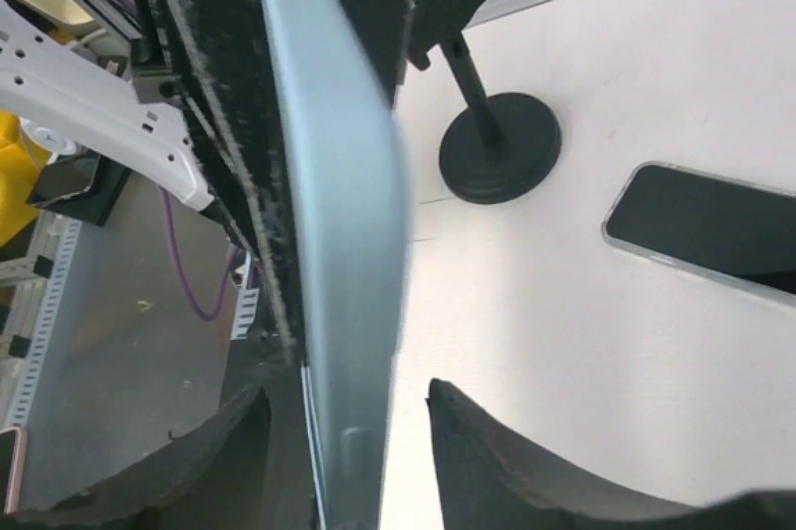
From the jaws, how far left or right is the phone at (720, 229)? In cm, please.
right: 26.6 centimeters
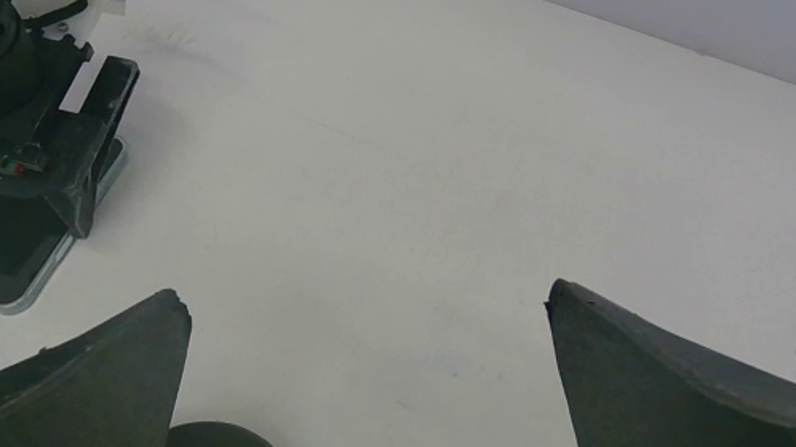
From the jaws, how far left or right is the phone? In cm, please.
left: 24.3 centimeters
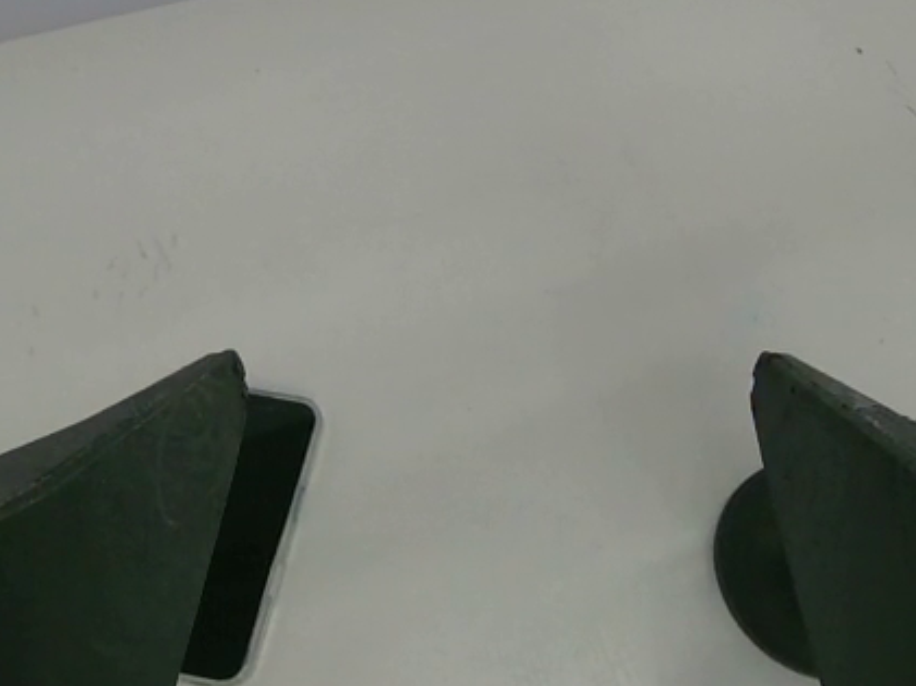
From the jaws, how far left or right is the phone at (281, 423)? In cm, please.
left: 12.4 centimeters
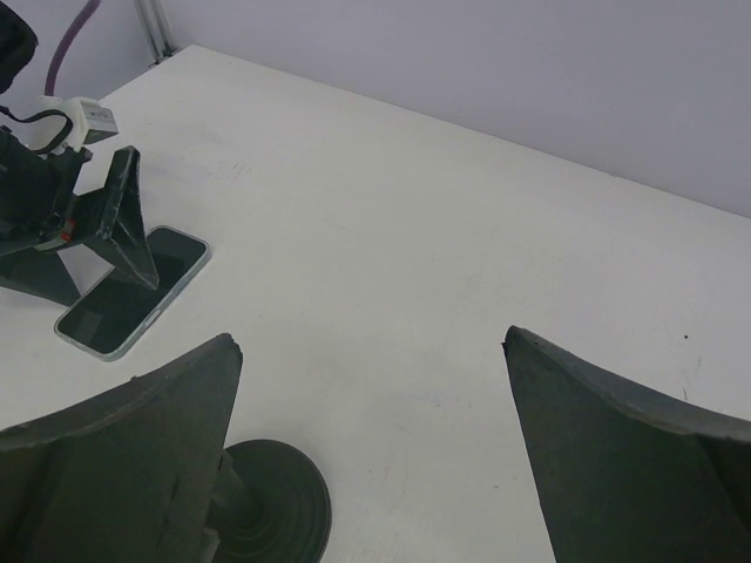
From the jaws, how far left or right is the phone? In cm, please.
left: 25.0 centimeters
